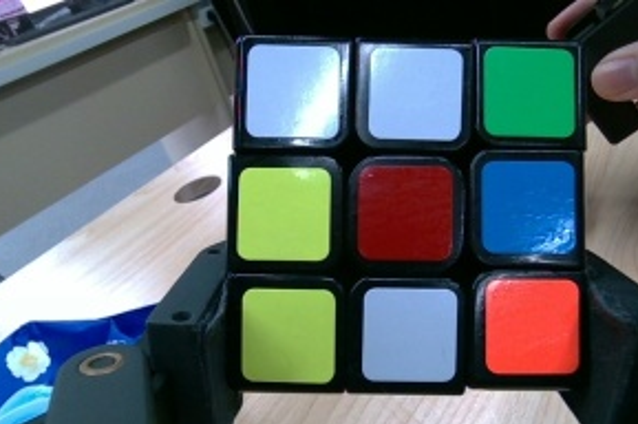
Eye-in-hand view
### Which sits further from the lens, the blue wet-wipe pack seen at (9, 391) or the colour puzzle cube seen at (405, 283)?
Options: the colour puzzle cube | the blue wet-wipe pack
the blue wet-wipe pack

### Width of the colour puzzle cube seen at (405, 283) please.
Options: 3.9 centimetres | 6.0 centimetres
6.0 centimetres

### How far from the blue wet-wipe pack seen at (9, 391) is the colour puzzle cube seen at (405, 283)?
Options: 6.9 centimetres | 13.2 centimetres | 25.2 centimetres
25.2 centimetres

